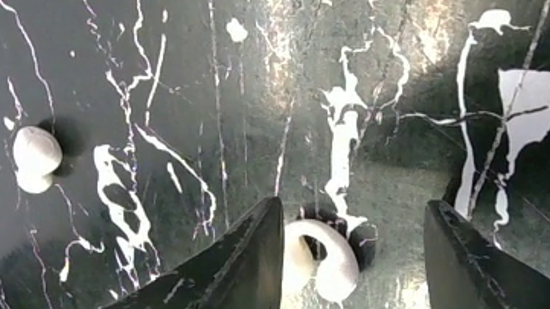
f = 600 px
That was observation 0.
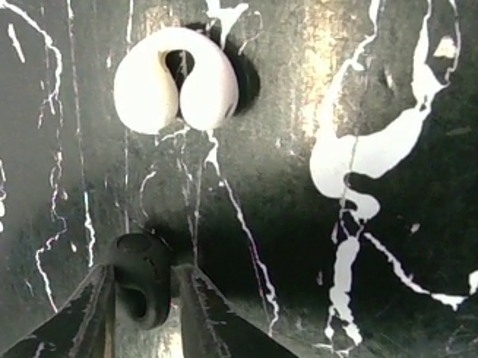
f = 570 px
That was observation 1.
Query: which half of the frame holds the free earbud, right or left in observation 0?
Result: left
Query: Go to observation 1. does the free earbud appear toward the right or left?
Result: left
